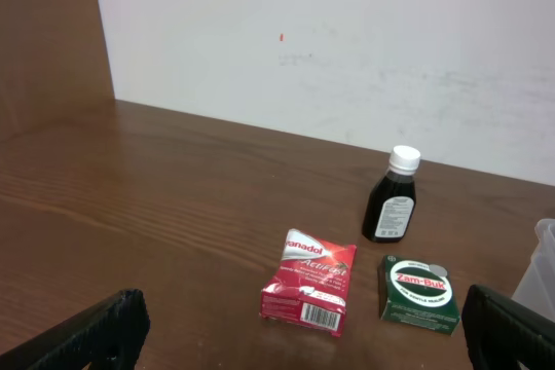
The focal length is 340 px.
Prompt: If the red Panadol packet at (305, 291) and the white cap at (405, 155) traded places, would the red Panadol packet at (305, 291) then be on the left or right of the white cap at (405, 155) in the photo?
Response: right

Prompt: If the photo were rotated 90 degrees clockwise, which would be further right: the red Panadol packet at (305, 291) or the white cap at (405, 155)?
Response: the white cap

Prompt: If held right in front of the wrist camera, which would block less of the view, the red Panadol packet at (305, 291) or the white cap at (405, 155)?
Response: the white cap

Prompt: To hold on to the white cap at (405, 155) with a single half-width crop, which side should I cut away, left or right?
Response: left

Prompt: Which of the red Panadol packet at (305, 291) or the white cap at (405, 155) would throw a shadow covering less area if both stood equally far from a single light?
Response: the white cap

